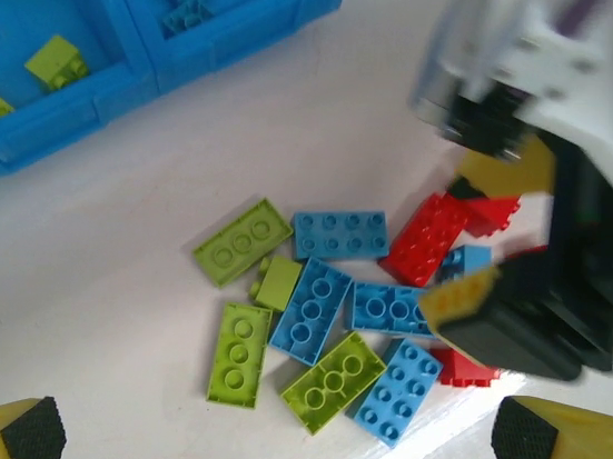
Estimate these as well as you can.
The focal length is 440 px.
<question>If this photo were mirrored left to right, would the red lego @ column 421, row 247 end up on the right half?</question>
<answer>no</answer>
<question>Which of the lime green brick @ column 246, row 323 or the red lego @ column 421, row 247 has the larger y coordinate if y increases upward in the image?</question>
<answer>the red lego</answer>
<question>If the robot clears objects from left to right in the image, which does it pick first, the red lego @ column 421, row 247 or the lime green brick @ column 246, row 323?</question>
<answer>the lime green brick</answer>
